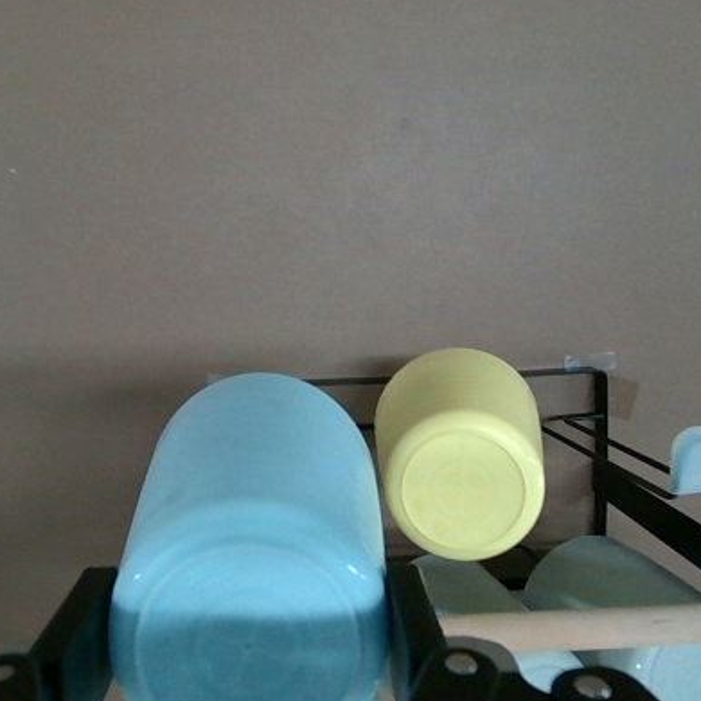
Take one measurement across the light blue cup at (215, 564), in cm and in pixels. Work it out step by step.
Real size ≈ 5.1 cm
Opposite edges: (121, 564), (383, 564)
Apparent size = 383 − 121 = 262 px
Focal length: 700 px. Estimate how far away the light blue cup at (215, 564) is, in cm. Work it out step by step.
Distance = focal length × real size / apparent size = 700 × 5.1 / 262 = 13.6 cm
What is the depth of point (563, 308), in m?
0.411
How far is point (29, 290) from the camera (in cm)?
39.2
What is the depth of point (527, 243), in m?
0.405
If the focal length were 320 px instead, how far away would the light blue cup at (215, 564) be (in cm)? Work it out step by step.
Distance = focal length × real size / apparent size = 320 × 5.1 / 262 = 6.2 cm
